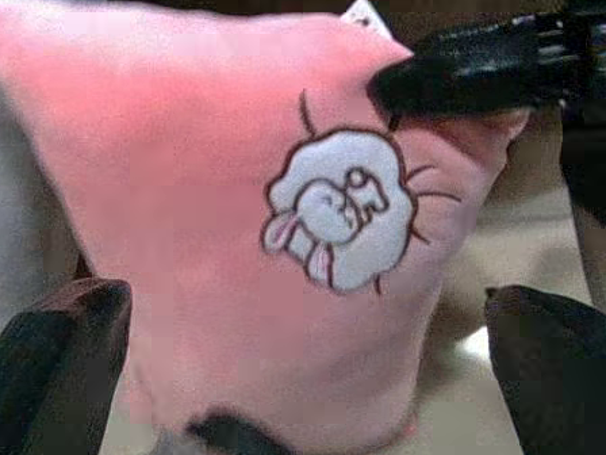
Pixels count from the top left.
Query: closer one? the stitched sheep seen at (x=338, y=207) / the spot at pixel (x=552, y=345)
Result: the spot at pixel (x=552, y=345)
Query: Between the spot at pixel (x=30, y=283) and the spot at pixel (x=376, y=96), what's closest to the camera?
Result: the spot at pixel (x=376, y=96)
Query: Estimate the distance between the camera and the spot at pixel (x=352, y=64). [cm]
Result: 25.7 centimetres
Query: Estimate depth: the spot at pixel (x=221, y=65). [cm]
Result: 25.7 centimetres
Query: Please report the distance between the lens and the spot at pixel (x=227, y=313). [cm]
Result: 34.5 centimetres
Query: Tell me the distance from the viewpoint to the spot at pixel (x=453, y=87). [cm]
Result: 23.7 centimetres
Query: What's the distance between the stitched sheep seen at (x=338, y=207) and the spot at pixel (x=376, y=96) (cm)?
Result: 6.5 centimetres
